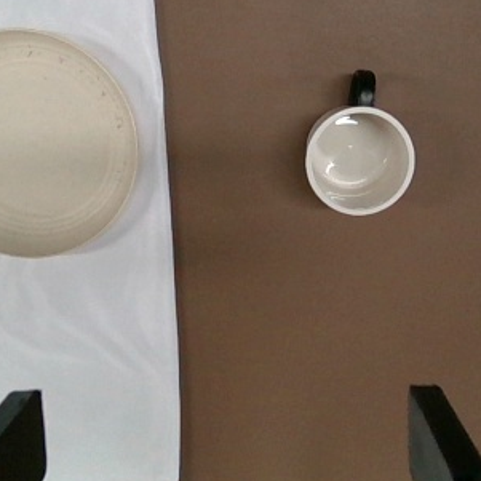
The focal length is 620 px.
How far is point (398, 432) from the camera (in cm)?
67.7
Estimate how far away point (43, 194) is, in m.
0.63
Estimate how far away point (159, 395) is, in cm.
67.0
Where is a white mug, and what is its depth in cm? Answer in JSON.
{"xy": [360, 162], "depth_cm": 62.3}
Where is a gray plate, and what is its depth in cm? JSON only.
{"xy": [24, 162], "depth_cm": 62.8}
